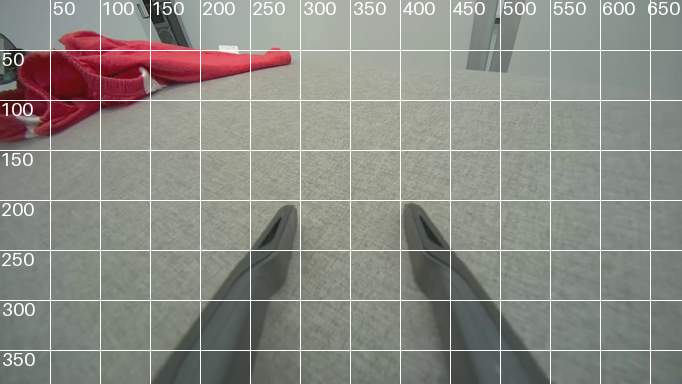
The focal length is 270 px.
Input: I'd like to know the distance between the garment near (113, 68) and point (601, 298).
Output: around 0.409 m
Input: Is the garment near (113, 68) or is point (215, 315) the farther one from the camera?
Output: the garment near (113, 68)
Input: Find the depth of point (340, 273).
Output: around 0.093 m
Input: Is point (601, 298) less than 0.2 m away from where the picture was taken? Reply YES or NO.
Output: YES
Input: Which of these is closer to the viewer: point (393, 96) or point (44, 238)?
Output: point (44, 238)
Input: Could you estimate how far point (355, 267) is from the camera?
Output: around 0.094 m
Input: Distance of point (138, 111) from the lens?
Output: around 0.249 m
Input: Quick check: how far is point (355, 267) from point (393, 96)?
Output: around 0.148 m
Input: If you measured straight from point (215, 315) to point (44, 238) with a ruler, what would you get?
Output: around 0.148 m
